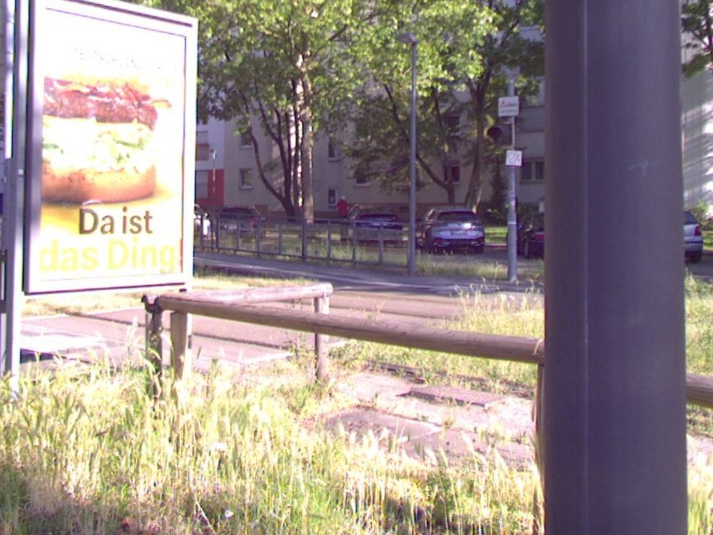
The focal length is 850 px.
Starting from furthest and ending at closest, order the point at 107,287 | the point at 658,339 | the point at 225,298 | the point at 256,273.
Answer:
the point at 256,273
the point at 658,339
the point at 107,287
the point at 225,298

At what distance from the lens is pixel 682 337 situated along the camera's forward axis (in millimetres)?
8996

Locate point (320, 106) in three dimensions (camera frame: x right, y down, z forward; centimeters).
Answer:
(-155, -673, 3596)

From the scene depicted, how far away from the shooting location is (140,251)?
586 cm

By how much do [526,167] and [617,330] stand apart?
127ft

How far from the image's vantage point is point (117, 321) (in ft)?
33.0

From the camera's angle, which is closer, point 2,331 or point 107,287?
point 107,287

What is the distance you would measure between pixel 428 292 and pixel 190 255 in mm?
8022

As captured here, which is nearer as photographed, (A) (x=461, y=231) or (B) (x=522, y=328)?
(B) (x=522, y=328)

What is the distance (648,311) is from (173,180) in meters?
7.11

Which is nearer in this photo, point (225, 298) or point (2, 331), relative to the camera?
point (225, 298)

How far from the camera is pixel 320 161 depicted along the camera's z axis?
171 feet

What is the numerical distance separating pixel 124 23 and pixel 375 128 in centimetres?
3566

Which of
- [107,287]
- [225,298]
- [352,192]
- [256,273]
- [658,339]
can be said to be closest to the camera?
[225,298]

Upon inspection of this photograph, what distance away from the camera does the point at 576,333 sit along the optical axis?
28.6 feet

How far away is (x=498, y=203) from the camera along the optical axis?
45.5 metres

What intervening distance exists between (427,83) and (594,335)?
23.9 m

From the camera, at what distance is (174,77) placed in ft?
19.7

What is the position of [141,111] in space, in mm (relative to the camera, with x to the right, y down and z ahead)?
(-1525, -1066, 5812)

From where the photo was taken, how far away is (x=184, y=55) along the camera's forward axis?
6.09 m

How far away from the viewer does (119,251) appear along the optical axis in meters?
5.74

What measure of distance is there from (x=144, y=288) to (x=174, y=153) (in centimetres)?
99

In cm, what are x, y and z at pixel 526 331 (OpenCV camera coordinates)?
(174, 62, 891)
